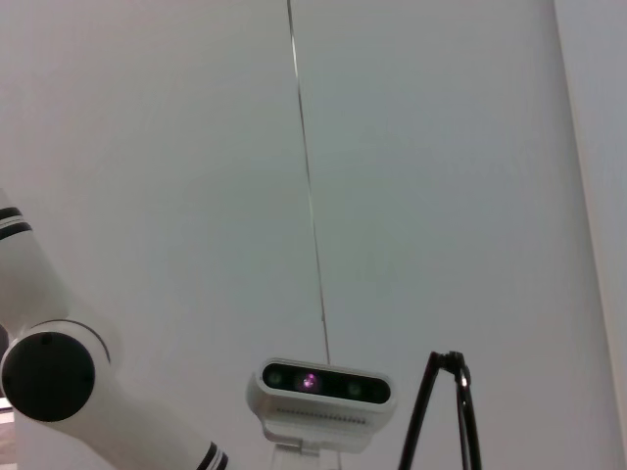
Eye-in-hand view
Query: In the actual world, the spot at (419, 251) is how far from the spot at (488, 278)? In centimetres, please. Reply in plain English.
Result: Straight-line distance, the spot at (419, 251) to the spot at (488, 278): 9 cm.
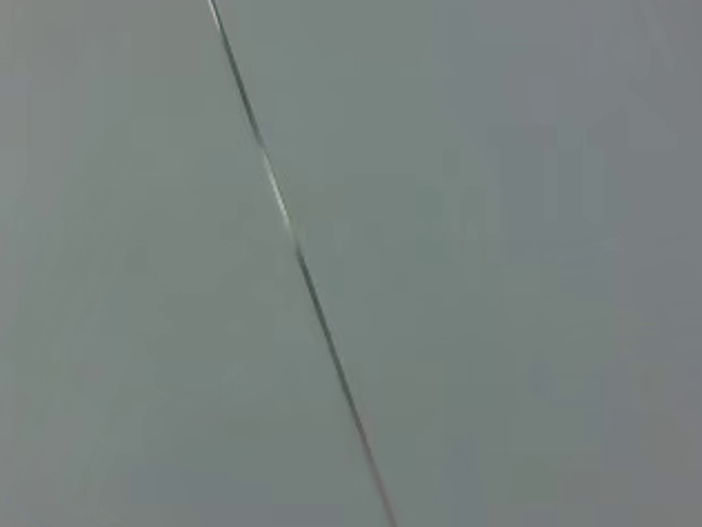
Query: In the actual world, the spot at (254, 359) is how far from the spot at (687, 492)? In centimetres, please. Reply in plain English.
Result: Straight-line distance, the spot at (254, 359) to the spot at (687, 492): 29 cm.
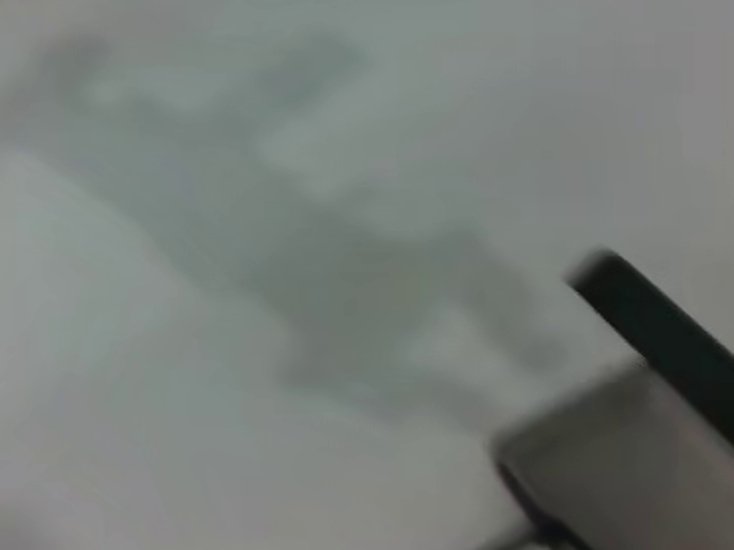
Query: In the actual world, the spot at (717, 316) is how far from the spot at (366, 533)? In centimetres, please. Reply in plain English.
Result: Straight-line distance, the spot at (717, 316) to the spot at (366, 533): 13 cm.
